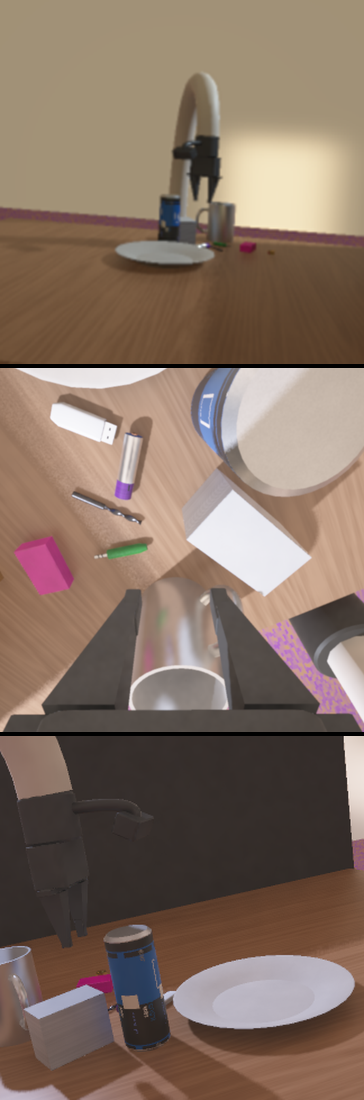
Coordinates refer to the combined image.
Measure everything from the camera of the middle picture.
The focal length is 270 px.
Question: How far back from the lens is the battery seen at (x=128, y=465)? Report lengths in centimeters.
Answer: Roughly 20.8 centimeters.

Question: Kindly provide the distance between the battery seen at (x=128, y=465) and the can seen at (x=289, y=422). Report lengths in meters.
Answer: Around 0.143 meters.

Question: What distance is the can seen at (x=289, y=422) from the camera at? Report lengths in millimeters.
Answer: I'd estimate 89 millimeters.

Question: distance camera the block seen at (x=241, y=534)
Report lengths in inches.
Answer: It's 7.4 inches away.

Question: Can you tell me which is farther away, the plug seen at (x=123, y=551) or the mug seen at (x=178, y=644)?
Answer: Looks like the plug.

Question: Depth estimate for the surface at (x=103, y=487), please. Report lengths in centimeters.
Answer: Estimated at 23.0 centimeters.

